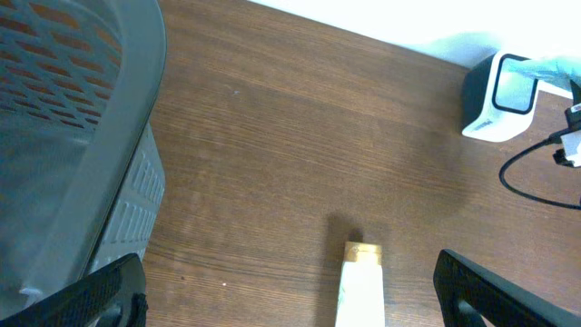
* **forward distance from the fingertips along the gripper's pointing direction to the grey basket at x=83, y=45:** 15.1 cm.
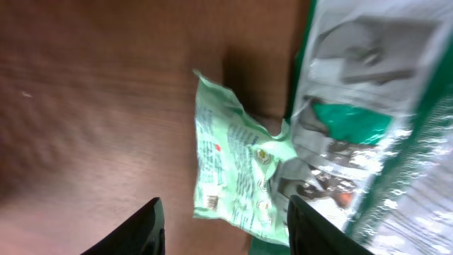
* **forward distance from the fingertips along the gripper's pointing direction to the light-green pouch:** 5.4 cm.
